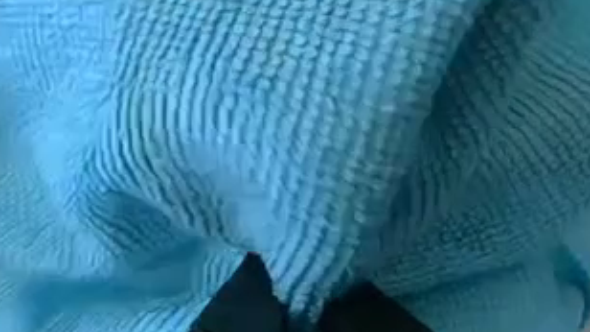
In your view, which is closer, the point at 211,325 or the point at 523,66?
the point at 211,325

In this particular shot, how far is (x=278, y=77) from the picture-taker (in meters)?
0.085

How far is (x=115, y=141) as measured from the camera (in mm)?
95

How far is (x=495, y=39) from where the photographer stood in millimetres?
96

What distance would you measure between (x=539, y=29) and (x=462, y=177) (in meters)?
0.025

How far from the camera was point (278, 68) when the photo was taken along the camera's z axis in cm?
8.5

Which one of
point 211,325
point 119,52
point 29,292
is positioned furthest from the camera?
point 29,292

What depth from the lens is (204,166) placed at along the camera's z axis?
0.299 ft

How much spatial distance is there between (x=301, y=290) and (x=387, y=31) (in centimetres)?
3.7

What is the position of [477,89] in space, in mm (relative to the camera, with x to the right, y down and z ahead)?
(28, -12, 98)

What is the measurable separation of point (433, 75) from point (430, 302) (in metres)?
0.046

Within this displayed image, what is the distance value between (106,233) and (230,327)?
1.60 inches

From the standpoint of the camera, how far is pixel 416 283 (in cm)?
10.6

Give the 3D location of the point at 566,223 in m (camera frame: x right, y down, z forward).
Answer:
(0.047, 0.010, 0.114)

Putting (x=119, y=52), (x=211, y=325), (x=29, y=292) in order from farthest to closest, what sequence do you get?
(x=29, y=292)
(x=119, y=52)
(x=211, y=325)

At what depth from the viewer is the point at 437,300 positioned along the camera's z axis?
0.370ft

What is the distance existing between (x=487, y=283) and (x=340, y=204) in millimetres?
48

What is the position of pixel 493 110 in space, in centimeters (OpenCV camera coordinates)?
(3.0, -0.9, 9.9)

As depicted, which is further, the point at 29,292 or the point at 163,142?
the point at 29,292

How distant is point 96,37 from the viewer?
0.321ft

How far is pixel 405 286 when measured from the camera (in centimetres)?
10.6

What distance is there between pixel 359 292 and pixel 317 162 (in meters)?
0.019
